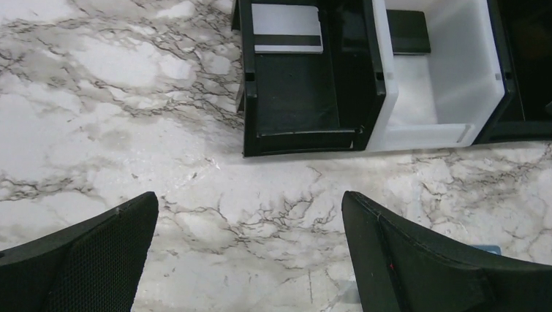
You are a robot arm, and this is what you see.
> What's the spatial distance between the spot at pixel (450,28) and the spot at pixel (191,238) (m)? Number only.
0.35
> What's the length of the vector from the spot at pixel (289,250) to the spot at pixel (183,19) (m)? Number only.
0.26
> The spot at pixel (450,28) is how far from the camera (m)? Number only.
0.35
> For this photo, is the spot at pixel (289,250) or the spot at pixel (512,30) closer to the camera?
spot at pixel (289,250)
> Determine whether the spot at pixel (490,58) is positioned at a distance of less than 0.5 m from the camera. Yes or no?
yes
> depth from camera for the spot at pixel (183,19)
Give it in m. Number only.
0.33
